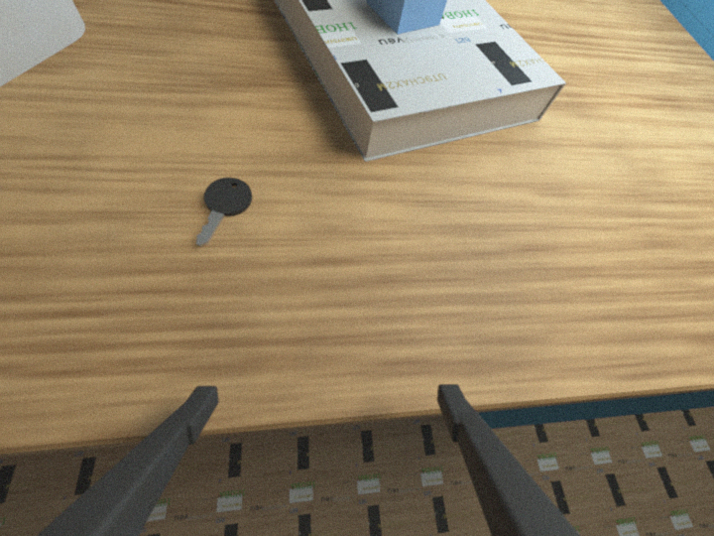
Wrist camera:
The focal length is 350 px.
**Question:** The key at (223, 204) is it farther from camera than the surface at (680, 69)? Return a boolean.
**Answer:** false

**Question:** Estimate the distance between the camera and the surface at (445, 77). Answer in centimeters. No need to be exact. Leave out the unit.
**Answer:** 24

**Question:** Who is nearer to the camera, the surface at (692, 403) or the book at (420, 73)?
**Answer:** book at (420, 73)

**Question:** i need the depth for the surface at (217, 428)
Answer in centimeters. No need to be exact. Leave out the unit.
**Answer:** 15

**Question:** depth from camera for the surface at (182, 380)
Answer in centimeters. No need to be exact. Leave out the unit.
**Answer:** 16

